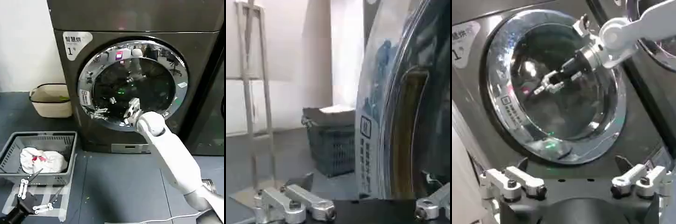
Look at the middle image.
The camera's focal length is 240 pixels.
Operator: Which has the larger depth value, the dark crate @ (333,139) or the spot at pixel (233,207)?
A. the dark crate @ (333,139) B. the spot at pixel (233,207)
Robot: A.
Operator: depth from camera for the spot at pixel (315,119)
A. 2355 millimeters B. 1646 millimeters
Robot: B.
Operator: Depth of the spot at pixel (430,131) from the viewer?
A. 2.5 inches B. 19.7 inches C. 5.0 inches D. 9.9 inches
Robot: D.
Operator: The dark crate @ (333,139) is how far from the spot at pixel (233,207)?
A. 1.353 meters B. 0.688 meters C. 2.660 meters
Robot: B.
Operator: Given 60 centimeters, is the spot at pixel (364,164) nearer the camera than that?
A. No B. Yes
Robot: B.
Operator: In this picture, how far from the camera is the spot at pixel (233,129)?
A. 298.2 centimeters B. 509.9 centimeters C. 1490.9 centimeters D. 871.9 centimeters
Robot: A.
